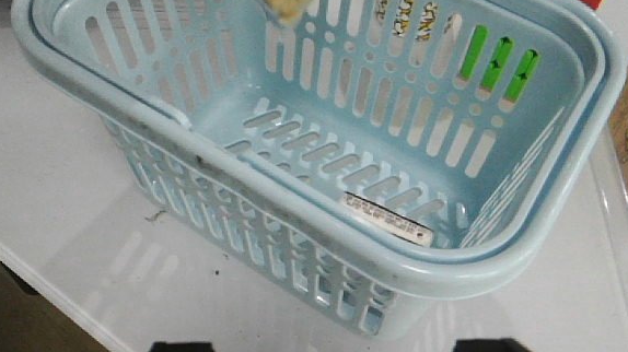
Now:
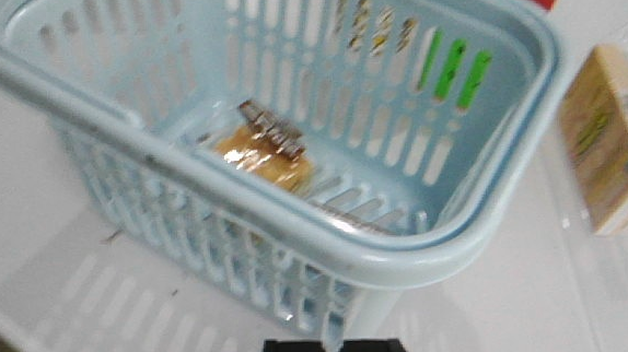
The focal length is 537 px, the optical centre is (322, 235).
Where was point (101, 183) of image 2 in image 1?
[146, 170]
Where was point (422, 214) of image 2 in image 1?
[463, 207]
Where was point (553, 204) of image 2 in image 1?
[595, 200]
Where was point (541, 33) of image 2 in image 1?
[597, 32]
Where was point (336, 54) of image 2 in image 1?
[378, 44]
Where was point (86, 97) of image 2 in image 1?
[139, 96]
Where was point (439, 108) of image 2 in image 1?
[483, 103]
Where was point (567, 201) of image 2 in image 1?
[610, 197]
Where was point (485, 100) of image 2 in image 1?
[533, 96]
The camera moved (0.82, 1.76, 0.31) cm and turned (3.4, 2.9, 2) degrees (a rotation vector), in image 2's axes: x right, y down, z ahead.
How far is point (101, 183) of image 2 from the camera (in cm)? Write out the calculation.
Match in image 1: (146, 170)
Lens distortion: small
Without the rotation = (146, 170) rotated by (-3.4, -2.9, -2) degrees = (115, 208)
Disparity in y = 208 - 183 = 25 px
Pixels from centre = 208 - 235 = -27 px
Depth = (focal length * move down - pixels from centre * move ahead) / disparity = (537 * 1.76 - (-27) * 0.31) / 25 = (945.12 - (-8.37)) / 25 = 953.49 / 25 = 38.1 cm
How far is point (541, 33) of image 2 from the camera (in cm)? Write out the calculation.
Match in image 1: (597, 32)
Lens distortion: small
Without the rotation = (597, 32) rotated by (-3.4, -2.9, -2) degrees = (552, 63)
Disparity in y = 63 - 33 = 30 px
Pixels from centre = 63 - 235 = -172 px
Depth = (focal length * move down - pixels from centre * move ahead) / disparity = (537 * 1.76 - (-172) * 0.31) / 30 = (945.12 - (-53.32)) / 30 = 998.44 / 30 = 33.3 cm
